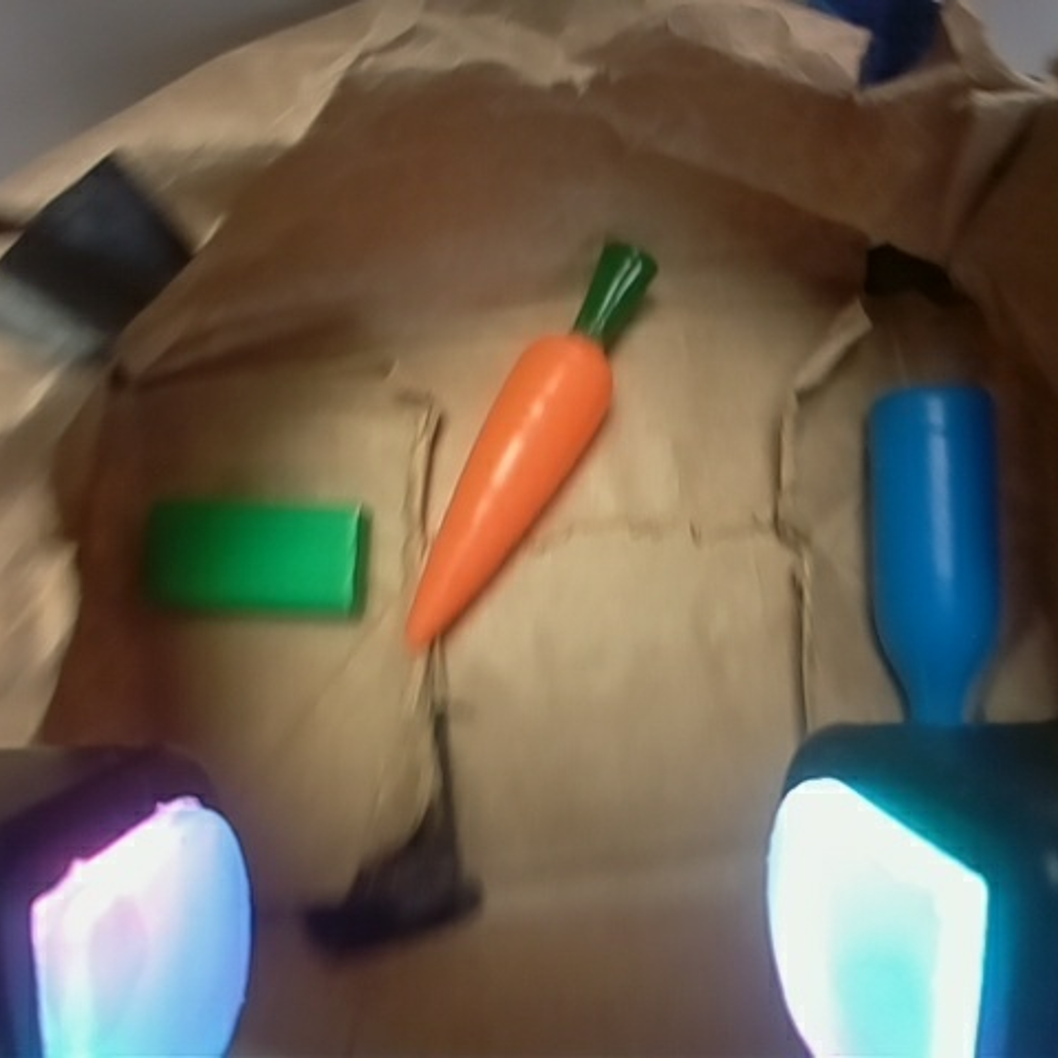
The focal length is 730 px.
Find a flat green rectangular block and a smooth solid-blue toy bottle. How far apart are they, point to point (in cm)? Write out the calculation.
Flat green rectangular block: pixel (256, 558), depth ≈ 20.8 cm
Smooth solid-blue toy bottle: pixel (931, 541), depth ≈ 19.0 cm
Offset across the image ≈ 18.5 cm
Depth offset = 20.8 - 19.0 = 1.8 cm
Total distance = √(offset across the image² + depth offset²) = √(18.5² + 1.8²) = 18.6 cm
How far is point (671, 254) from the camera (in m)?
0.219
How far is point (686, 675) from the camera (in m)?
0.207
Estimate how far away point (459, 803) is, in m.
0.203
